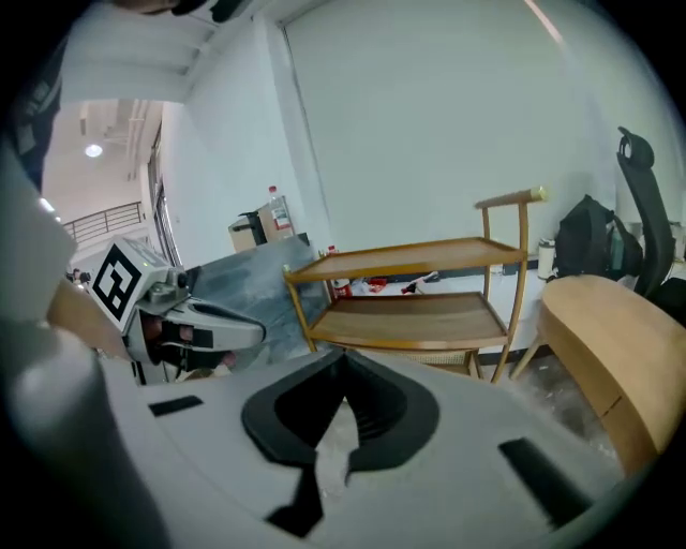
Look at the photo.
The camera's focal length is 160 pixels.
Where along the depth axis is the two-tier wooden rack at <418, 301>, counting from the camera (mm)? around 620 millimeters
How far is the spot at pixel <363, 240> from me, looking through this camera (mm)? around 839 millimeters
Distance of the spot at pixel <252, 213> from the lens (mm)? around 715 millimeters
